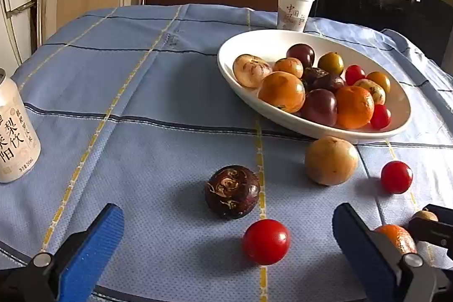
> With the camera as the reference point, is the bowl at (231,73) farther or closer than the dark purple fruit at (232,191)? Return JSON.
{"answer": "farther"}
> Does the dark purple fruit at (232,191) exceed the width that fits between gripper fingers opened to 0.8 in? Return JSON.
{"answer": true}
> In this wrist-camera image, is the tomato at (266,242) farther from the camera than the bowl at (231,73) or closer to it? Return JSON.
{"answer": "closer"}
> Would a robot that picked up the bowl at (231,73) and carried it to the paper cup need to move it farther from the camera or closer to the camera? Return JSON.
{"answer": "farther"}
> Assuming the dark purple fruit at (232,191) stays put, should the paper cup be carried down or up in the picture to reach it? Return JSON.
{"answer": "down"}
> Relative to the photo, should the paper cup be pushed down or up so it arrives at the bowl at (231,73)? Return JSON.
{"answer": "down"}
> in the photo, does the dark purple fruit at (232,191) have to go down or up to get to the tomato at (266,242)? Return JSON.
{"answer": "down"}
